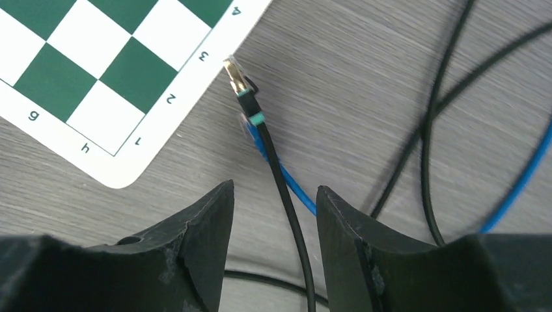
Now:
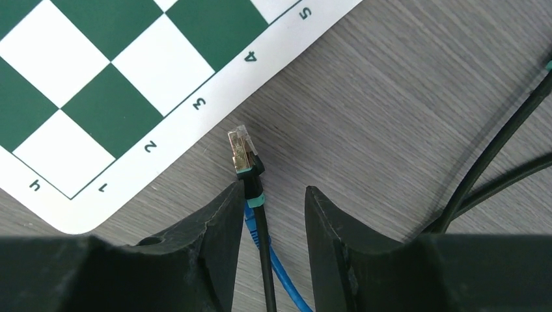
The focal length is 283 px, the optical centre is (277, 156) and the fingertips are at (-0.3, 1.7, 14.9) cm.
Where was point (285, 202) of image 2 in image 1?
[288, 129]
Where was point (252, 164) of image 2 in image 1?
[248, 87]
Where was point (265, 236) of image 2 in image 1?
[273, 154]
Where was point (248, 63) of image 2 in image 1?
[235, 16]
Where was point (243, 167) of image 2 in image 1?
[240, 89]
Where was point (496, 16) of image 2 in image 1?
out of view
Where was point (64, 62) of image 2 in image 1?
[98, 41]
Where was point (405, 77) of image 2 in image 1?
[361, 6]
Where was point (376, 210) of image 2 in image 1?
[369, 125]
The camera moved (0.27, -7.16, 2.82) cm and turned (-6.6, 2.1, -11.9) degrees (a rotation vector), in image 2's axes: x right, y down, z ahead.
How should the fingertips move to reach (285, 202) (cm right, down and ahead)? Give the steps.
In image 1: (288, 129)
Lens distortion: small
Without the rotation = (288, 129) rotated by (6.6, -2.1, 11.9) degrees = (287, 98)
Shift in y = 98 − 202 = -104 px
Pixels from centre = 98 − 156 = -58 px
Depth = (focal length × move down − pixels from centre × move ahead) ÷ shift = (283 × (-7.16) − (-58) × 2.82) ÷ (-104) = (-2026.28 − (-163.56)) ÷ (-104) = -1862.72 ÷ (-104) = 17.9 cm
Right of the camera = (x − centre x) × depth ÷ focal length = (285 − 277) × 17.9 ÷ 283 = 0.5 cm
Down from the camera = (y − centre y) × depth ÷ focal length = (202 − 156) × 17.9 ÷ 283 = 2.9 cm
From the fingertips = (right, down, depth) − fingertips = (0.5, 2.9, 17.9) − (-0.3, 1.7, 14.9) = (0.8, 1.2, 3.0) cm
Is that point where the fingertips would close? no
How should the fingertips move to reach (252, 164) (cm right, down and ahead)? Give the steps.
In image 1: (248, 87)
Lens distortion: small
Without the rotation = (248, 87) rotated by (6.6, -2.1, 11.9) degrees = (255, 45)
Shift in y = 45 − 164 = -119 px
Pixels from centre = 45 − 156 = -111 px
Depth = (focal length × move down − pixels from centre × move ahead) ÷ shift = (283 × (-7.16) − (-111) × 2.82) ÷ (-119) = (-2026.28 − (-313.02)) ÷ (-119) = -1713.26 ÷ (-119) = 14.4 cm
Right of the camera = (x − centre x) × depth ÷ focal length = (252 − 277) × 14.4 ÷ 283 = -1.3 cm
Down from the camera = (y − centre y) × depth ÷ focal length = (164 − 156) × 14.4 ÷ 283 = 0.4 cm
From the fingertips = (right, down, depth) − fingertips = (-1.3, 0.4, 14.4) − (-0.3, 1.7, 14.9) = (-1.0, -1.3, -0.5) cm
Is that point where the fingertips would close? maybe
